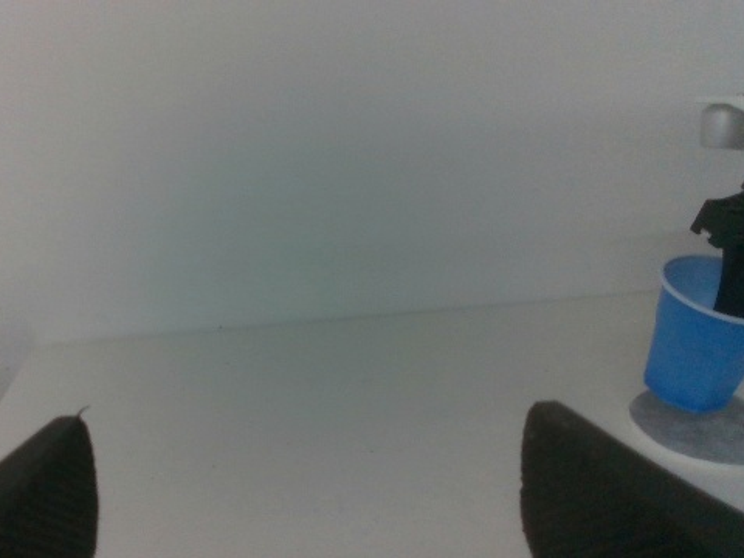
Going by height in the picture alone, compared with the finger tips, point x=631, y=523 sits lower.
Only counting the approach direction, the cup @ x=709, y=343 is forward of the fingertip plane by 10.8 in.
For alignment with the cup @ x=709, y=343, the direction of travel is right.
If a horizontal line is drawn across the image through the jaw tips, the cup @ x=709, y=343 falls above it.
